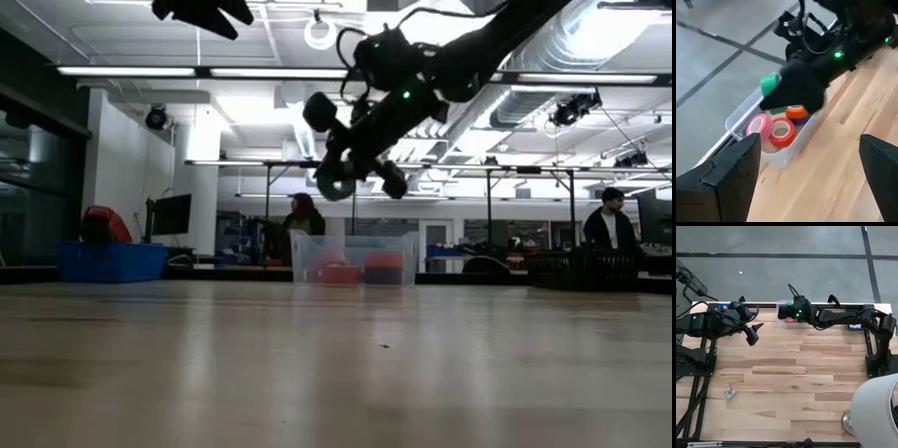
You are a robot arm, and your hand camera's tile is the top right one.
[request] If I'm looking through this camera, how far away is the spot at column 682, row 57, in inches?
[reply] The camera is 90.6 inches from the spot at column 682, row 57.
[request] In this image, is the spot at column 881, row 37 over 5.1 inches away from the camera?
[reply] yes
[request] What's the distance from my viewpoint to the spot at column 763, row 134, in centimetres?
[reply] Maybe 45.3 centimetres.
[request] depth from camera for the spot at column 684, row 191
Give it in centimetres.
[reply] About 4.4 centimetres from the camera.
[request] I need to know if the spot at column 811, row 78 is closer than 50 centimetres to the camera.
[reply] yes
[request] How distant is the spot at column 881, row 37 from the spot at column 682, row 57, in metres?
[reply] They're about 2.431 metres apart.
